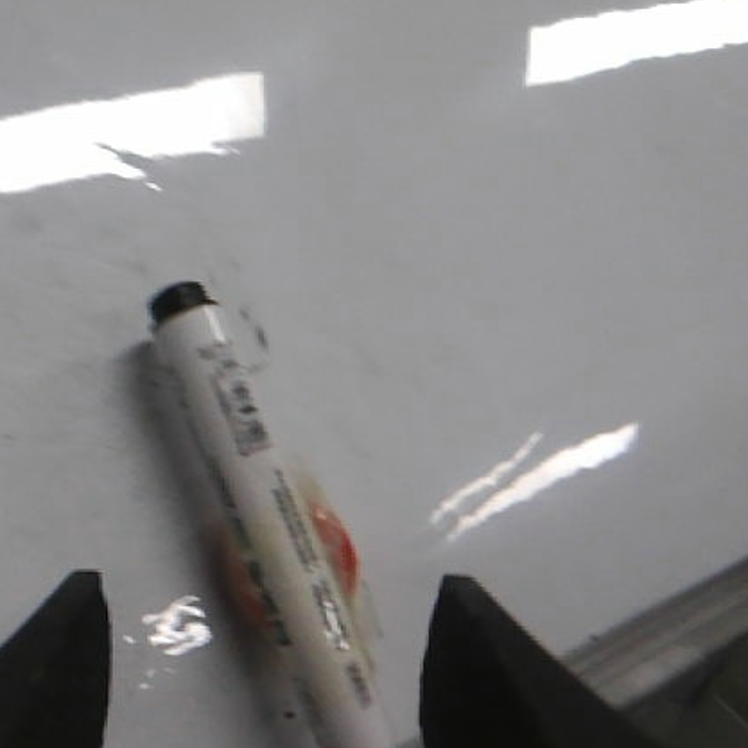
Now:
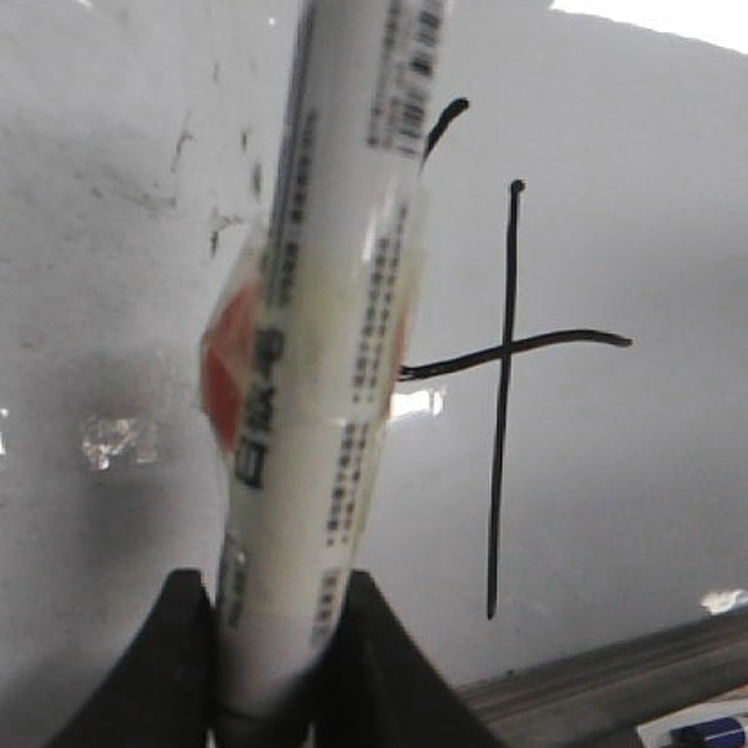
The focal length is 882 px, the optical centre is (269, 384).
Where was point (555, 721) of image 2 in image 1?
[657, 673]
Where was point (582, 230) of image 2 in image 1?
[522, 281]
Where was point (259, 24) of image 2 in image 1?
[227, 233]
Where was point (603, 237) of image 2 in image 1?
[543, 280]
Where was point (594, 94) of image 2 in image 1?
[492, 182]
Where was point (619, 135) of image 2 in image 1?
[525, 203]
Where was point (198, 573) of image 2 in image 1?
on the gripper
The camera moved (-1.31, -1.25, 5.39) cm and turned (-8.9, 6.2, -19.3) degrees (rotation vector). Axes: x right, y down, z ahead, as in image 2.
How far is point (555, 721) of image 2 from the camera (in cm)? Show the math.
Same point in image 1: (657, 673)
Lens distortion: small
With the camera's turn undone = (657, 673) rotated by (8.9, -6.2, 19.3) degrees = (450, 609)
Shift in y = 609 - 721 = -112 px
Pixels from centre = 609 - 384 = 225 px
Depth = (focal length × move down - pixels from centre × move ahead) / shift = (882 × (-1.25) - 225 × 5.39) / (-112) = (-1102.5 - 1212.75) / (-112) = -2315.25 / (-112) = 20.7 cm
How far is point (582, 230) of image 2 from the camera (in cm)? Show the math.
Same point in image 1: (522, 281)
Lens distortion: small
With the camera's turn undone = (522, 281) rotated by (8.9, -6.2, 19.3) degrees = (470, 220)
Shift in x = 470 - 582 = -112 px
Pixels from centre = 470 - 269 = 201 px
Depth = (focal length × move right - pixels from centre × move ahead) / shift = (882 × (-1.31) - 201 × 5.39) / (-112) = (-1155.42 - 1083.39) / (-112) = -2238.81 / (-112) = 20.0 cm
